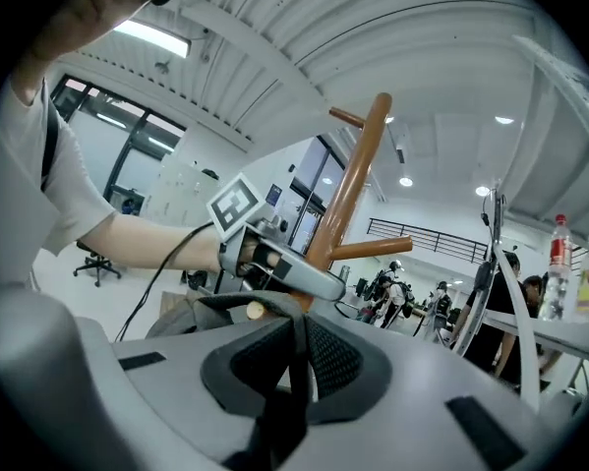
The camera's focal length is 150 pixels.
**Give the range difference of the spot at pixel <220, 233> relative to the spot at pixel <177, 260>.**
-0.03 m.

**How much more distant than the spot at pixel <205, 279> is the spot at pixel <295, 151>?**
0.81 m.

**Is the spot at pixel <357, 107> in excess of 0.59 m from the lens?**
Yep.

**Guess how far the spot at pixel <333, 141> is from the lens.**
3.80 m.

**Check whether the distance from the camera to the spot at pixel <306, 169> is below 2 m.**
Nope.

